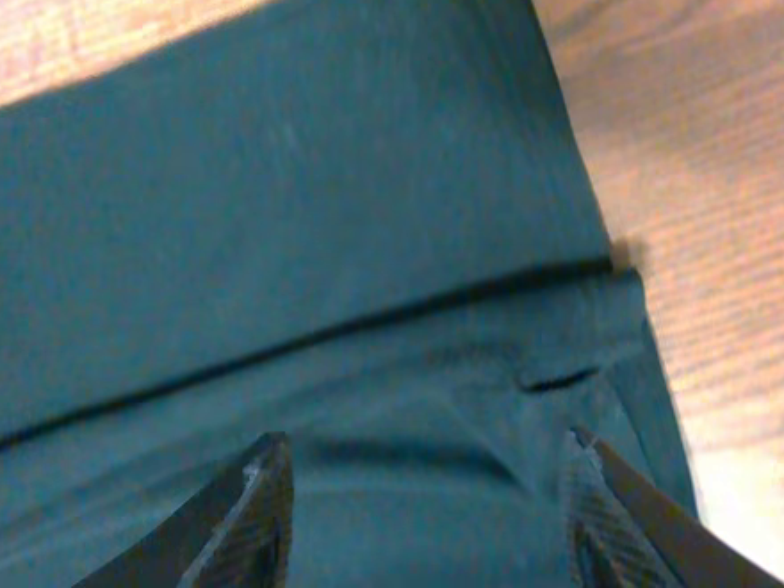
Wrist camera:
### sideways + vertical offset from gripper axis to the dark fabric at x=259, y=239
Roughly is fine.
8 centimeters to the left; 3 centimeters down.

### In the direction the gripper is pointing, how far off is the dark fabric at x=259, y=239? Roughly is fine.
18 centimeters.

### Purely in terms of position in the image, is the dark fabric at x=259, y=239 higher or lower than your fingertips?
Higher.

